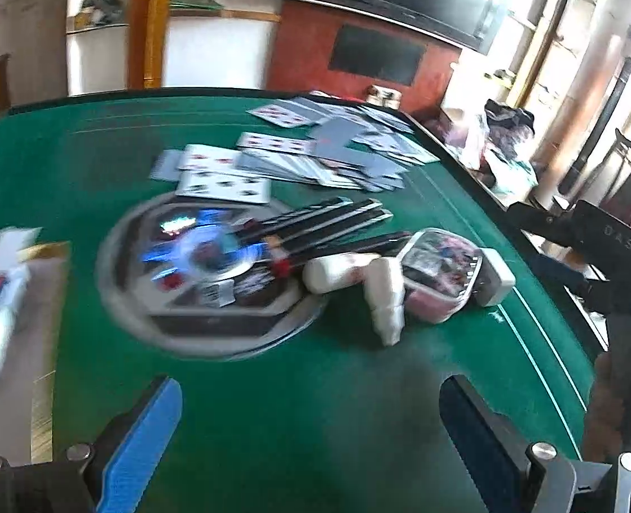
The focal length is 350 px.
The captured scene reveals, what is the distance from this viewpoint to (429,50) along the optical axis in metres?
1.598

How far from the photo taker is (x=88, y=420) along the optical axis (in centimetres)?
15.7

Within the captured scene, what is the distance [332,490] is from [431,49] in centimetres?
202.0

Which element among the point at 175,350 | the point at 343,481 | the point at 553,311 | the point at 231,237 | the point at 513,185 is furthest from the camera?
the point at 513,185

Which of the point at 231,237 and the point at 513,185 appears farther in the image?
the point at 513,185

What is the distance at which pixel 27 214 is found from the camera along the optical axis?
0.848 ft

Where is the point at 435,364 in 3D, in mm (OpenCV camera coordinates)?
(94, 83, 250)

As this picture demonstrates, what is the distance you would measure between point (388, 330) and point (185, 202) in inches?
8.68

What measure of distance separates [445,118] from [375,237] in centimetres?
182.0

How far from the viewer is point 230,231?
303 millimetres

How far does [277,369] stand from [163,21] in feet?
4.858

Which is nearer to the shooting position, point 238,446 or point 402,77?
point 238,446

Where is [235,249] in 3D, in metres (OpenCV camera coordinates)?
(-0.067, -0.007, 0.288)

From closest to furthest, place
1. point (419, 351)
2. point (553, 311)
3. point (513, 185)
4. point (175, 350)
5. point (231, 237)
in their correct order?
point (175, 350)
point (419, 351)
point (231, 237)
point (553, 311)
point (513, 185)

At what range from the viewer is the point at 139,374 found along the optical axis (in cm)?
19.0

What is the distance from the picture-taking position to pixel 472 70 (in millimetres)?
1764

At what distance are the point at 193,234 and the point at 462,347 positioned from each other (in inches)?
9.87

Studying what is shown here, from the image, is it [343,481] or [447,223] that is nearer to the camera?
[343,481]

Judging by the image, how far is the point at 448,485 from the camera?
178 mm

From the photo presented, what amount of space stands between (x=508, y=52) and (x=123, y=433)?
251.0 cm

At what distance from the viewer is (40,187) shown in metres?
0.290

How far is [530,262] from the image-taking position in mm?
392

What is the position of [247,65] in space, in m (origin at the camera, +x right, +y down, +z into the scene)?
(-0.312, -0.895, 1.427)
